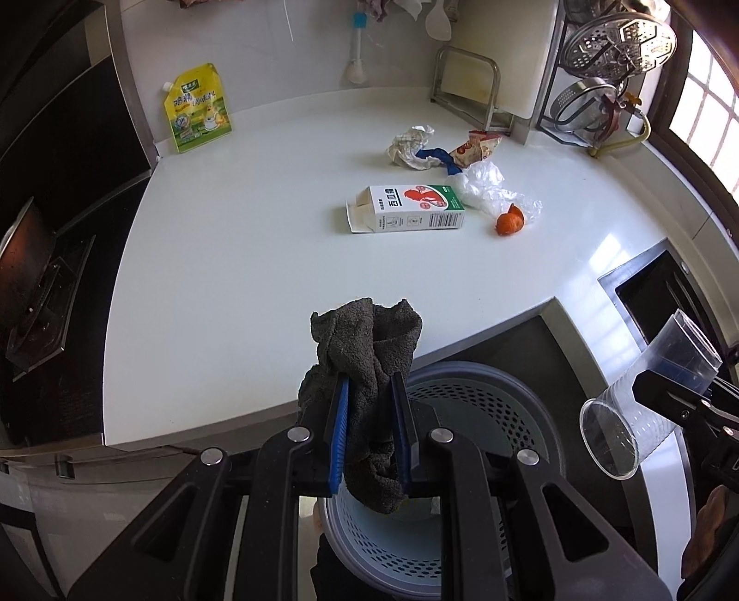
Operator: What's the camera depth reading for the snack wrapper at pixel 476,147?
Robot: The camera is separated from the snack wrapper at pixel 476,147 by 12.2 inches.
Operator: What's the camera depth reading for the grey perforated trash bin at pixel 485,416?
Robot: The camera is separated from the grey perforated trash bin at pixel 485,416 by 13.5 inches.
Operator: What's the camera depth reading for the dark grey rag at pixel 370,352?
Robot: The camera is separated from the dark grey rag at pixel 370,352 by 4.7 inches.
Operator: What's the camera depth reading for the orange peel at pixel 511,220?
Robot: The camera is separated from the orange peel at pixel 511,220 by 11.2 inches.
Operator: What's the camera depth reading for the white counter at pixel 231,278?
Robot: The camera is separated from the white counter at pixel 231,278 by 10.1 inches.
